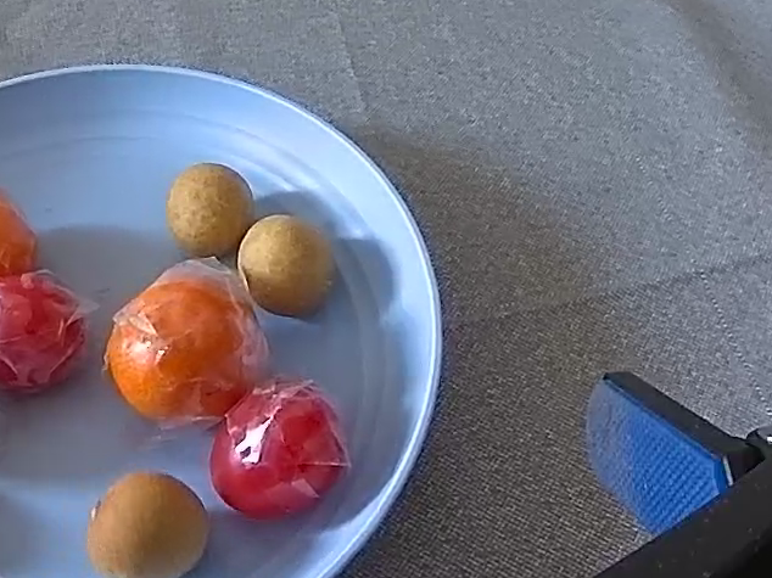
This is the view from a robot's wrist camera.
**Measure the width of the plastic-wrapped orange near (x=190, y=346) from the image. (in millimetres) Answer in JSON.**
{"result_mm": 39}

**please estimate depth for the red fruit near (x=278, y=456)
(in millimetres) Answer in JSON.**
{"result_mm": 198}

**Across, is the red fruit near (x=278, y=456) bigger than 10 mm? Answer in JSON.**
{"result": true}

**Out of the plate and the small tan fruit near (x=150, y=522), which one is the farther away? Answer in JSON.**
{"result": "plate"}

